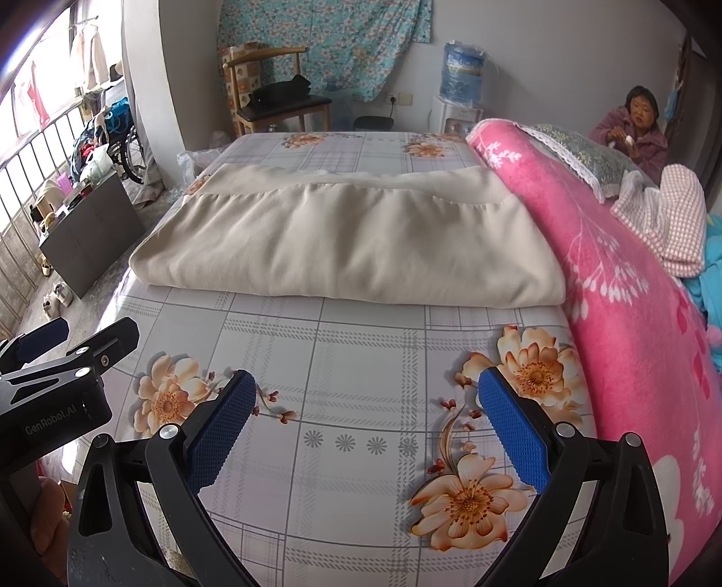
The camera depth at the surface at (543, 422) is 0.065 m.
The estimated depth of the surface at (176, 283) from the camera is 0.267 m.
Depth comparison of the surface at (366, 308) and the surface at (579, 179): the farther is the surface at (579, 179).
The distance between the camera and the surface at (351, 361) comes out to 0.239 m.
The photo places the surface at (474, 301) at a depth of 0.256 m.
